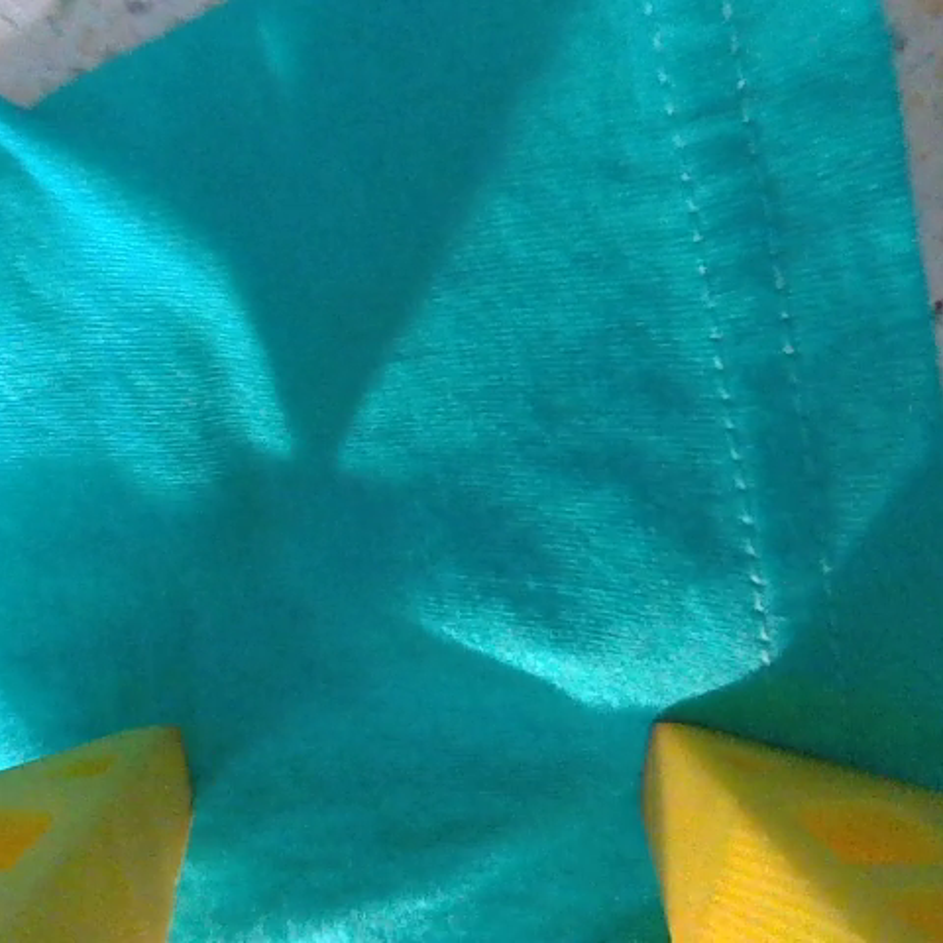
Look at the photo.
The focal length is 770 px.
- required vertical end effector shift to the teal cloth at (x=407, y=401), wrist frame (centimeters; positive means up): 4.2
